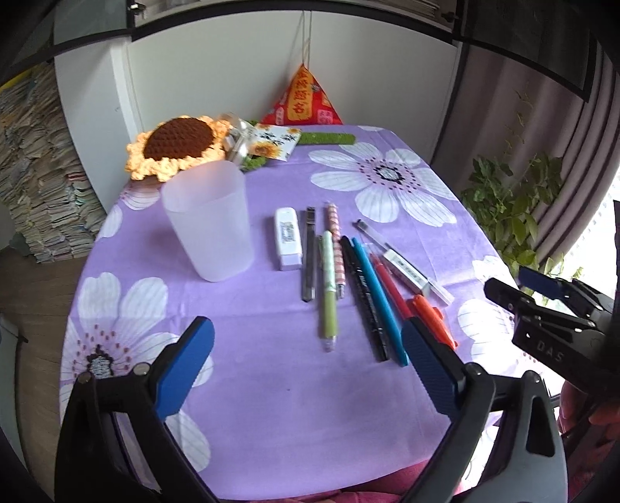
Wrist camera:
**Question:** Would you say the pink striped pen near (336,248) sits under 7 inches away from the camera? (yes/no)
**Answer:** no

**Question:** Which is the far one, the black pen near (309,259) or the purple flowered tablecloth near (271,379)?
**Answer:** the black pen

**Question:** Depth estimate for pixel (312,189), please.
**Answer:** 32.6 centimeters

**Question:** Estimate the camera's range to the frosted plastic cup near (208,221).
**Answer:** 16.7 centimeters

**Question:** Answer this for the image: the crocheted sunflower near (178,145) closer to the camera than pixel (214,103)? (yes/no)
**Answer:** yes

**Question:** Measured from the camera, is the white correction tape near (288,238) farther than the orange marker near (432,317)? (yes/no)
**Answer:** yes

